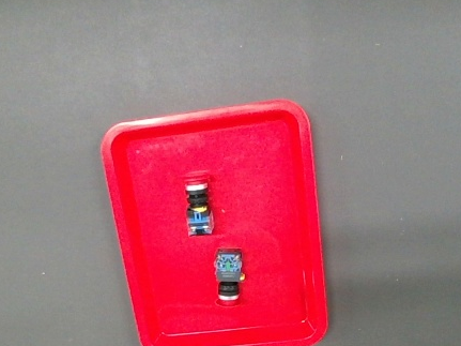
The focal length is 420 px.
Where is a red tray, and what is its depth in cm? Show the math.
Pixel: (250, 150)
Endpoints: (121, 247), (318, 219)
Apparent size = √((318 - 121)² + (247 - 219)²) = 199 px
True size ≈ 26.7 cm
Distance from the camera = focal length · true size / apparent size = 420 · 26.7 / 199 = 56.4 cm
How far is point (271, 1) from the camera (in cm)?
50.2
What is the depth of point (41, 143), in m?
0.556
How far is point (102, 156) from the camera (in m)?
0.547
